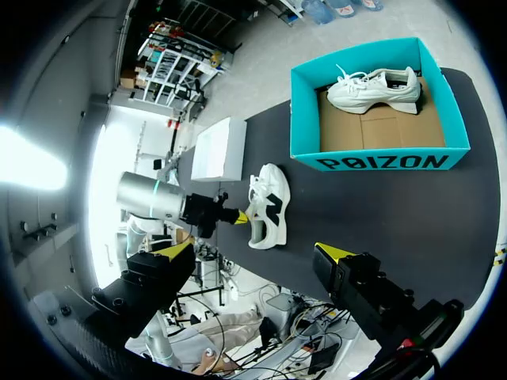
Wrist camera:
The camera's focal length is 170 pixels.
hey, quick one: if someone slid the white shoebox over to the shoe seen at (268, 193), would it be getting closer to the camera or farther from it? closer
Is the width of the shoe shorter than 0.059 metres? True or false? False.
